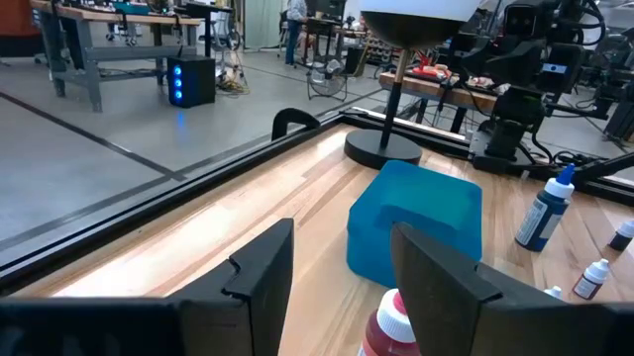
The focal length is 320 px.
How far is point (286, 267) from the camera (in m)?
0.086
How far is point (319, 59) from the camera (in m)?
4.949
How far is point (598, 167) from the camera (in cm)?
60.5
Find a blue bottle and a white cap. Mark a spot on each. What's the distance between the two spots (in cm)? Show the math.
Blue bottle: pixel (551, 203), depth ~ 38.7 cm
White cap: pixel (392, 319), depth ~ 17.5 cm
Offset across the image ~ 24.7 cm
Depth offset = 38.7 - 17.5 = 21.2 cm
Distance = sqrt(offset across the image**2 + depth offset**2) = sqrt(24.7**2 + 21.2**2) = 32.6 cm
